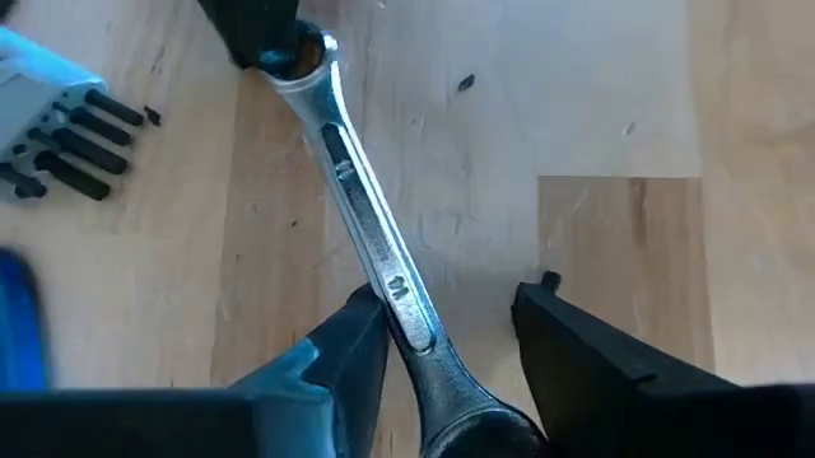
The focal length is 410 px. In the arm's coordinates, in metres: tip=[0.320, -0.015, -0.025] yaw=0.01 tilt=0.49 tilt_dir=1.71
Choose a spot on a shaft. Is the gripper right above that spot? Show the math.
Shaft: pixel (382, 255)
Where the gripper would land: (455, 299)
Error right in the picture ~ -0.016 m
Error up in the picture ~ 0.010 m
Picture right, in the arm's axes = (cos(yaw), sin(yaw)) = (cos(0.01), sin(0.01)) = (1.000, 0.010)
Picture up, in the arm's axes = (-sin(yaw), cos(yaw)) = (-0.010, 1.000)
Move = error right * picture right + error up * picture up = -0.016 * (1.000, 0.010) + 0.010 * (-0.010, 1.000) = (-0.016, 0.010) m
Target = tip + move = (0.320, -0.015) + (-0.016, 0.010) = (0.304, -0.005) m
Length of the move = sqrt((-0.016)**2 + 0.010**2) = 0.019 m
Lined up (within 0.02 m)? 0.019 < 0.02, so yes
